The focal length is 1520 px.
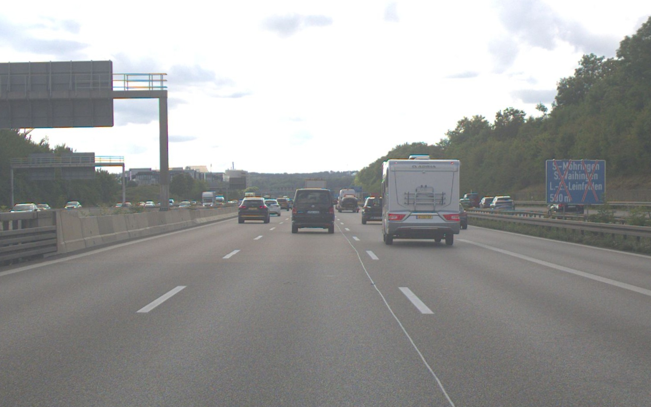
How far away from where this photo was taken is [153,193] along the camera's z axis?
7381 cm

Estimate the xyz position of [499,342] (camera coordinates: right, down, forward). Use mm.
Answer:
(1844, 1466, 16185)

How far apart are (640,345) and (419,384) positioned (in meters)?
4.29

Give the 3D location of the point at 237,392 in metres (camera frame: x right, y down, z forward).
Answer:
(-0.69, 1.46, 11.84)

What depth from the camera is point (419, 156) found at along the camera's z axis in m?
47.1

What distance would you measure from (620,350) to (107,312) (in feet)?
24.0

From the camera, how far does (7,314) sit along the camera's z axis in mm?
19558

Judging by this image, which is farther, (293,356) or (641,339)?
(641,339)

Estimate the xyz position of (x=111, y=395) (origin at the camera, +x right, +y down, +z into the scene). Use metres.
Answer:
(-1.65, 1.47, 11.71)

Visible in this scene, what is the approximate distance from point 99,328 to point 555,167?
53.6 meters

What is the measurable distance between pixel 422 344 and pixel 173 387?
4.28 meters

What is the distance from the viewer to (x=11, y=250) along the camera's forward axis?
33.3 metres

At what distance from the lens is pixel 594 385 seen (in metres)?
12.4

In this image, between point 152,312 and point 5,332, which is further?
point 152,312

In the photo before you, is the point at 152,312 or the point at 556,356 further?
the point at 152,312

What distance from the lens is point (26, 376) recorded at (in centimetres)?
1280

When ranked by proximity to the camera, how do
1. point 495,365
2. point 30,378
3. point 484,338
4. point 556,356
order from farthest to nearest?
point 484,338
point 556,356
point 495,365
point 30,378

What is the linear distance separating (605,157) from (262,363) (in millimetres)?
57289

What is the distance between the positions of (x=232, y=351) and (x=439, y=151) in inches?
1342

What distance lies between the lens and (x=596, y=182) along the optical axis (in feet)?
228

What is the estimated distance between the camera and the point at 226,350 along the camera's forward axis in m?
15.1

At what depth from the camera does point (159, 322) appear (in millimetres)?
18306

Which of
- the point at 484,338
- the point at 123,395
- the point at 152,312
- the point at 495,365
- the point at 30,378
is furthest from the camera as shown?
the point at 152,312
